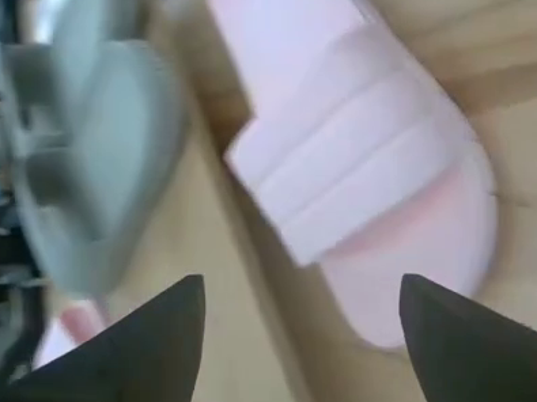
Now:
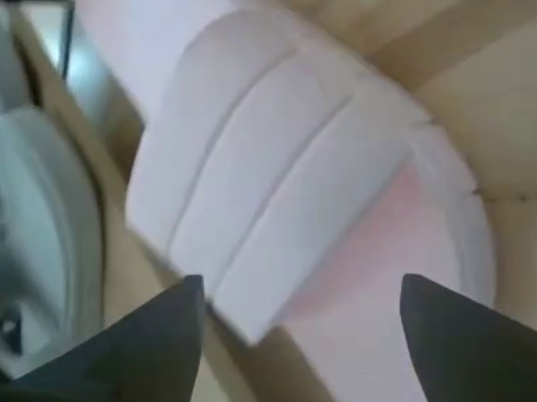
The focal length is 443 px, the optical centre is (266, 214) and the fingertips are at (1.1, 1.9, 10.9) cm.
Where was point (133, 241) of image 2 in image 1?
[210, 172]
